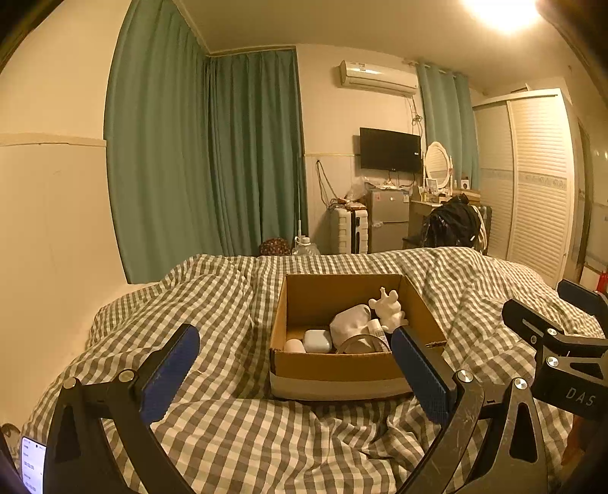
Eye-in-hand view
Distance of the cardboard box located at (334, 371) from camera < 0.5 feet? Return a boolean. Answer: False
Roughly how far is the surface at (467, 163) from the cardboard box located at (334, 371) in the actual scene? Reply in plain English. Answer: approx 9.9 feet
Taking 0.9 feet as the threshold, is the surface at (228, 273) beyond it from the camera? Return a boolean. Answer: True
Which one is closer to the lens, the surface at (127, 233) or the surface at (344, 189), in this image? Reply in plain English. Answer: Going with the surface at (127, 233).
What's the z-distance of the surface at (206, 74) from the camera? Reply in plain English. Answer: It's about 5.5 feet away.
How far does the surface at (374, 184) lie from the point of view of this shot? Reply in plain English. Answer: The depth is 6.7 feet.
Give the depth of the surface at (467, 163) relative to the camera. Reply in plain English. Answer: About 6.7 feet from the camera.
